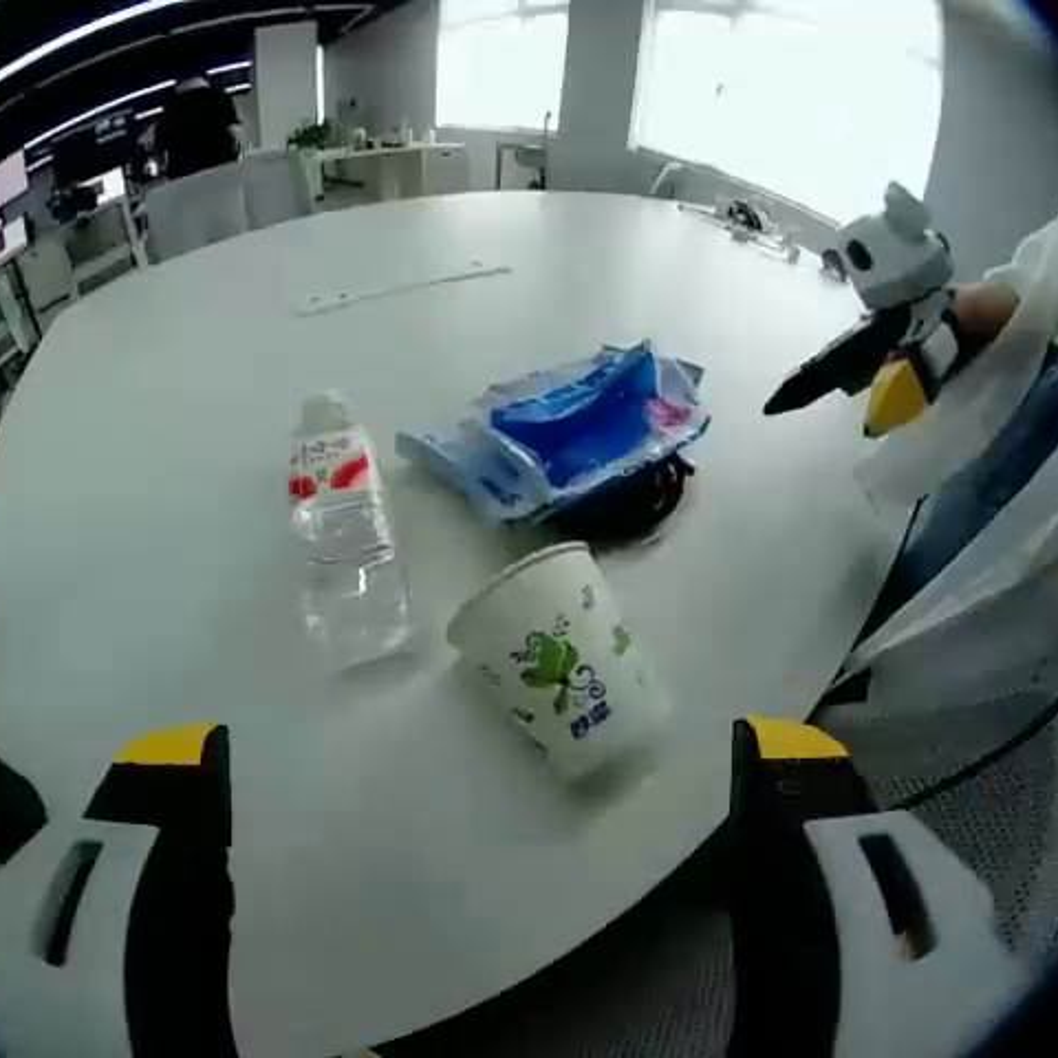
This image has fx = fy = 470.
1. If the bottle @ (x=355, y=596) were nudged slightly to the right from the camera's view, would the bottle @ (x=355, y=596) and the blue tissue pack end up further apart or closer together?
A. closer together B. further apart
A
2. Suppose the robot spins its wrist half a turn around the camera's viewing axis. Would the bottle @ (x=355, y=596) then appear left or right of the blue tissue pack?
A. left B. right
B
